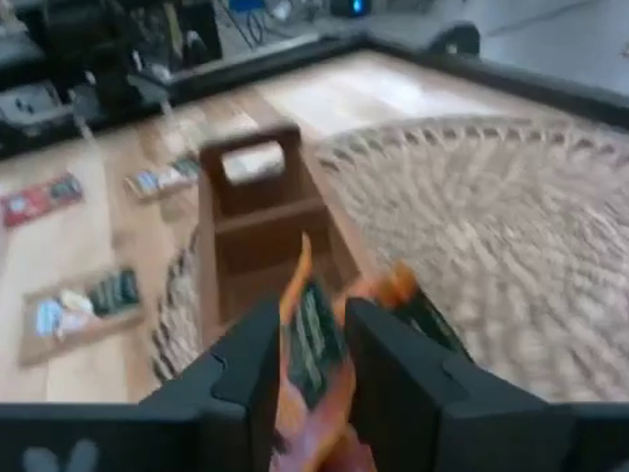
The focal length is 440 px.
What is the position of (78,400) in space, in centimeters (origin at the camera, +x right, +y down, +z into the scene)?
(-12.3, 8.5, 21.7)

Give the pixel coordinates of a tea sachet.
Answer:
(310,344)

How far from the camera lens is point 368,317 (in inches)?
3.69

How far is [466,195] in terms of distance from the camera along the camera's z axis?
31.4cm

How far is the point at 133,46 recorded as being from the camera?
54.1 cm

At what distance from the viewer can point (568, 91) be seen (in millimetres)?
401

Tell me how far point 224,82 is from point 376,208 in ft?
1.252

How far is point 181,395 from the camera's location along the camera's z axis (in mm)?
59

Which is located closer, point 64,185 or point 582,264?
point 582,264

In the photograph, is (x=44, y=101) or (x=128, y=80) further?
(x=44, y=101)

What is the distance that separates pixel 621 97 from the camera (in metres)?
0.377

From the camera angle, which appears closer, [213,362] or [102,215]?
[213,362]

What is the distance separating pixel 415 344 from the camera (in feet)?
0.264

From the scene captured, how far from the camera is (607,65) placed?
2.645 metres

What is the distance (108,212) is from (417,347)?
0.360 meters

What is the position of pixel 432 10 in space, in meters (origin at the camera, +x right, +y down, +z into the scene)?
(1.103, -2.126, 4.265)

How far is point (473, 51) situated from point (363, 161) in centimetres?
28.9

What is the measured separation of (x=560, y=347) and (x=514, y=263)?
0.191 ft
